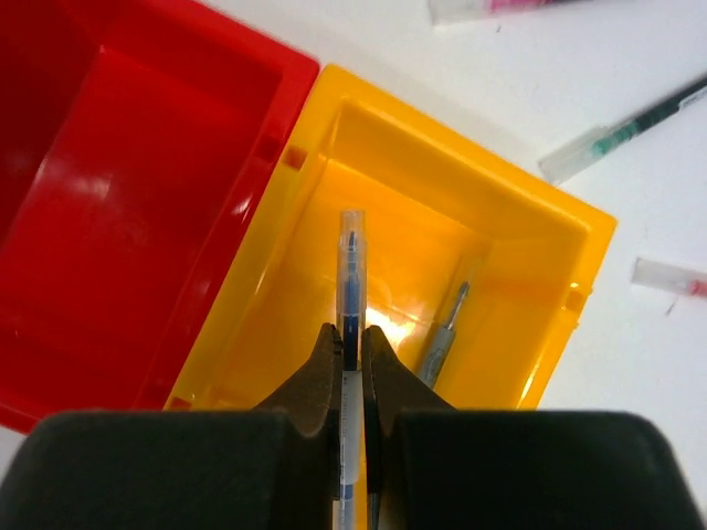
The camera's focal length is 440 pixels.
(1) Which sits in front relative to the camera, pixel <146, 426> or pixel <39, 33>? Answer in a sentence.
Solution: Pixel <146, 426> sits closer.
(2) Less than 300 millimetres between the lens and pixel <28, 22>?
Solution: yes
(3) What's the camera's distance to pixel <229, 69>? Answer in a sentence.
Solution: The depth is 165 millimetres.
